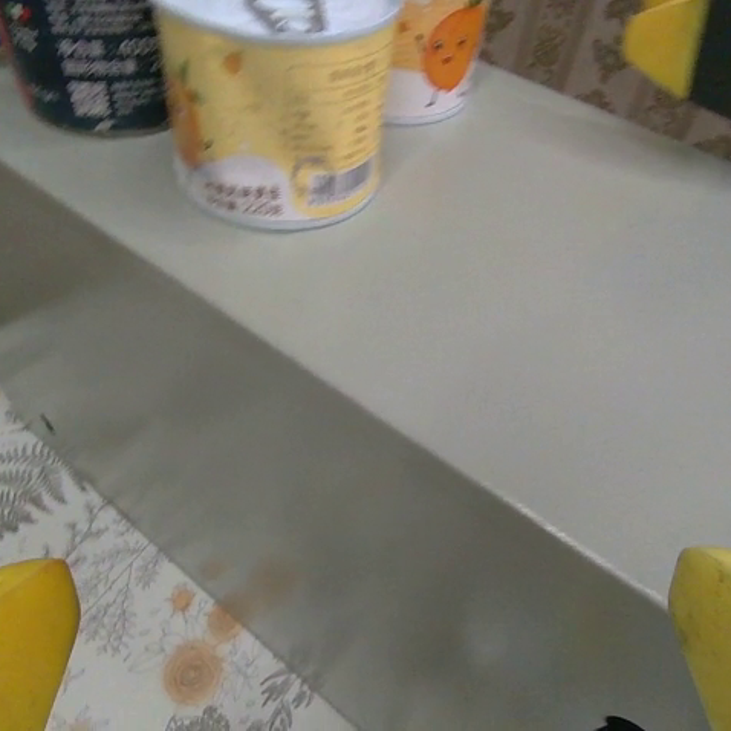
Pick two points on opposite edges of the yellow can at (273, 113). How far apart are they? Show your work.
Physical span: about 6.7 cm
Edges: (170, 113), (383, 113)
Span in the image = 383 - 170 = 213 px
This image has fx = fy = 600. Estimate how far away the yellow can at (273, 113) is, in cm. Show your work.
Depth = focal length * physical span / span in the image = 600 * 6.7 / 213 = 18.9 cm
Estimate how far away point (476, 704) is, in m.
0.229
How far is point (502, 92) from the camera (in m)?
0.280
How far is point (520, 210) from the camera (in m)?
0.220
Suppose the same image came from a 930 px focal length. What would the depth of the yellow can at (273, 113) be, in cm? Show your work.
Depth = focal length * physical span / span in the image = 930 * 6.7 / 213 = 29.3 cm
